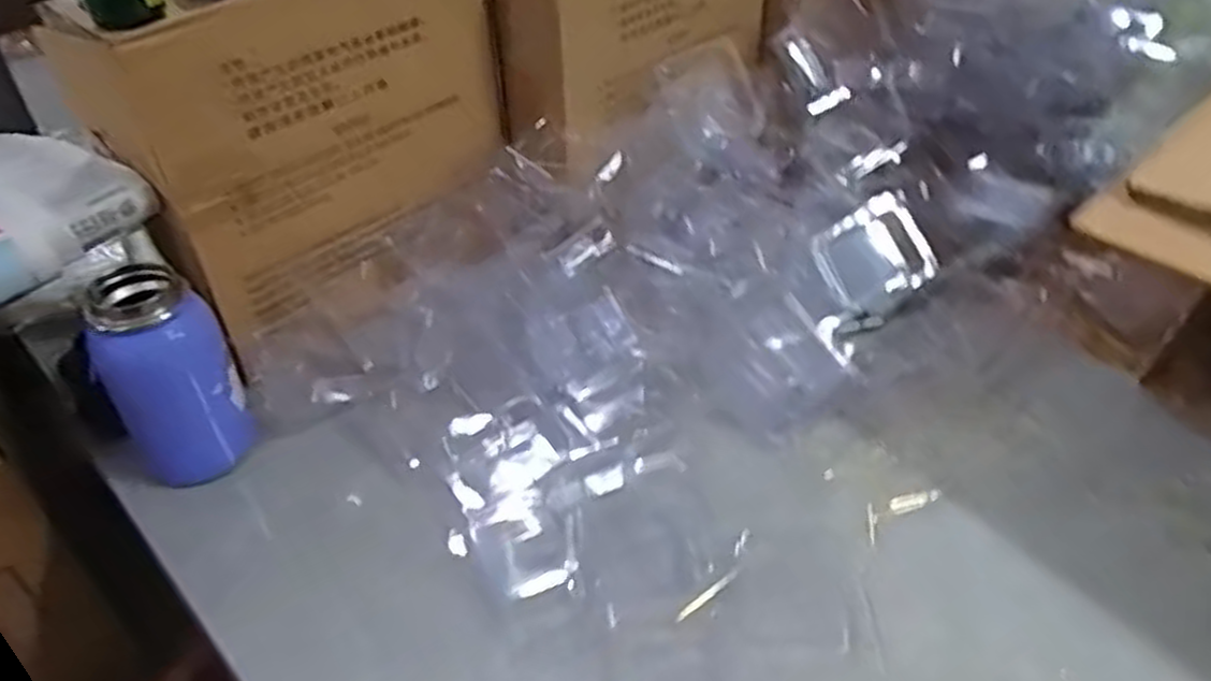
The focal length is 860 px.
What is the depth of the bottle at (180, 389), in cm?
55.3
